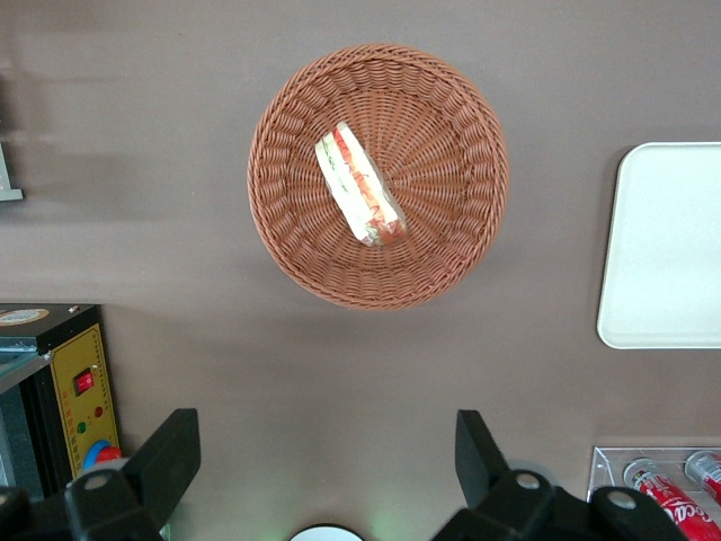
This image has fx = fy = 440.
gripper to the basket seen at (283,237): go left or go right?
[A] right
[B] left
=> B
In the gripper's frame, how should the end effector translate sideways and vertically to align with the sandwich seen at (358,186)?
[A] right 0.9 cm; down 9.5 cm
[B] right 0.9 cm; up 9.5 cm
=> B
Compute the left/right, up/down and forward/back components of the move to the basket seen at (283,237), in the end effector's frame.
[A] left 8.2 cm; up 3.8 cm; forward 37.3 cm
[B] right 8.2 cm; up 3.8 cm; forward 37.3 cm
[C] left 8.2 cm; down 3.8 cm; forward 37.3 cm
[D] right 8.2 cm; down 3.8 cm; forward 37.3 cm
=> A
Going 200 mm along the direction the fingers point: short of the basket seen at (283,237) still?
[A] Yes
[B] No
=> A
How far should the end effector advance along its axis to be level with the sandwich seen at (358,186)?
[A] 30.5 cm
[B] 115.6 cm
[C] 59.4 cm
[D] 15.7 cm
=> A
